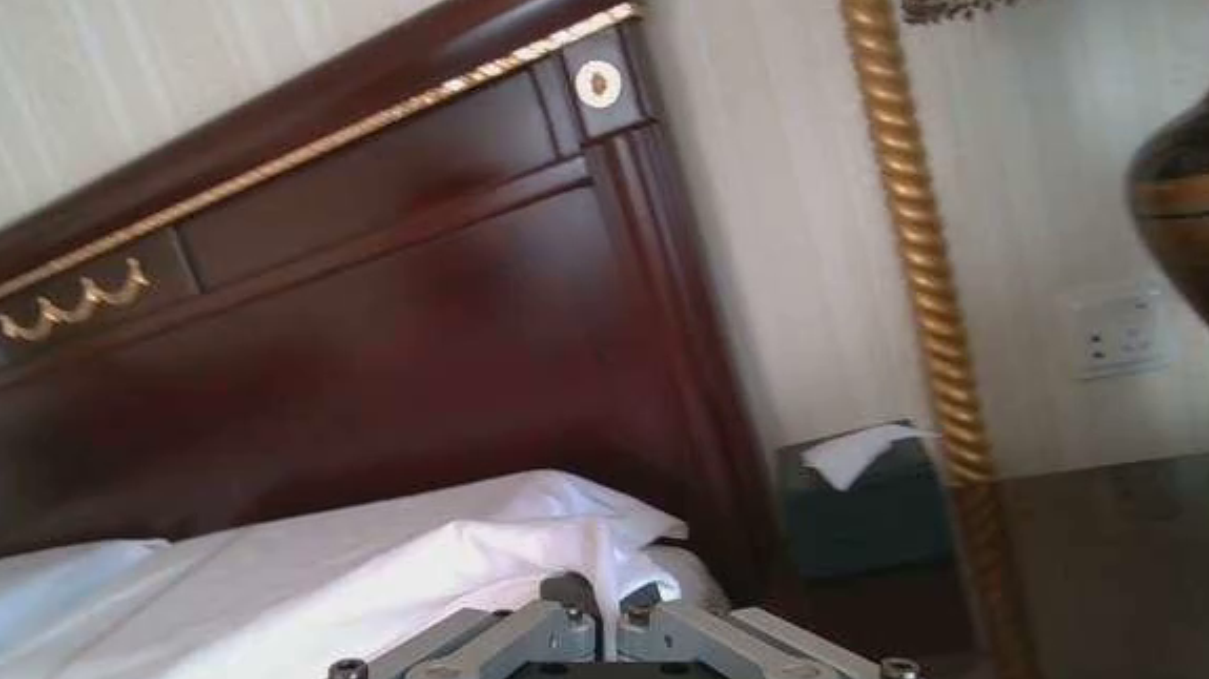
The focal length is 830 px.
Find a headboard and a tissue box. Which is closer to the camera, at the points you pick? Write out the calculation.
Headboard: at (314, 310), depth ≈ 106.8 cm
Tissue box: at (858, 501), depth ≈ 67.8 cm
Depths: 67.8 < 106.8
Closer: tissue box
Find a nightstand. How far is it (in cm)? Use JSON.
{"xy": [1090, 667], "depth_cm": 55.7}
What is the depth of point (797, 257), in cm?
85.5
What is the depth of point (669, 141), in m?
0.848
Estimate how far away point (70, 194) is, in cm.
116.2
